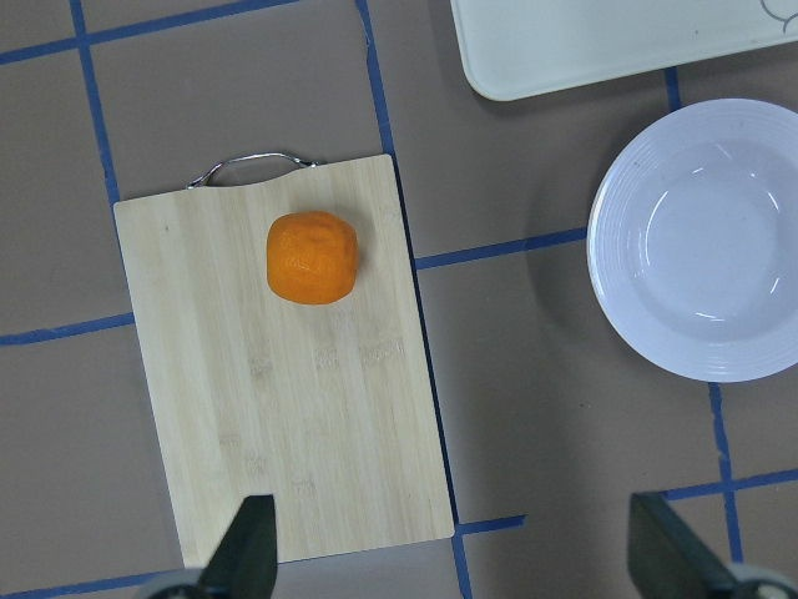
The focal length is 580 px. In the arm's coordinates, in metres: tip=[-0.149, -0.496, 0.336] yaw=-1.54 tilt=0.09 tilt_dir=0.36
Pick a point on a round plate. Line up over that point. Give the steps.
Round plate: at (693, 225)
Where the gripper would land: (431, 355)
Offset right in the image ≈ 0.221 m
Offset up in the image ≈ 0.105 m
Image right, in the arm's axes = (cos(yaw), sin(yaw)) = (cos(-1.54), sin(-1.54)) = (0.031, -1.000)
Image up, in the arm's axes = (-sin(yaw), cos(yaw)) = (1.000, 0.031)
Move = offset right · image right + offset up · image up = 0.221 · (0.031, -1.000) + 0.105 · (1.000, 0.031) = (0.112, -0.218) m
Target = tip + move = (-0.149, -0.496) + (0.112, -0.218) = (-0.037, -0.714) m
Length of the move = √(0.112² + (-0.218)²) = 0.245 m
Lined up before moving (within 0.02 m)? 0.245 ≥ 0.02, so no
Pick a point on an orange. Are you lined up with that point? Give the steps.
Orange: at (312, 246)
Where the gripper would land: (431, 355)
Offset right in the image ≈ -0.085 m
Offset up in the image ≈ 0.091 m
Image right, in the arm's axes = (cos(yaw), sin(yaw)) = (cos(-1.54), sin(-1.54)) = (0.031, -1.000)
Image up, in the arm's axes = (-sin(yaw), cos(yaw)) = (1.000, 0.031)
Move = offset right · image right + offset up · image up = -0.085 · (0.031, -1.000) + 0.091 · (1.000, 0.031) = (0.088, 0.088) m
Target = tip + move = (-0.149, -0.496) + (0.088, 0.088) = (-0.061, -0.408) m
Length of the move = √(0.088² + 0.088²) = 0.124 m
Lined up (within 0.02 m)? 0.124 ≥ 0.02, so no
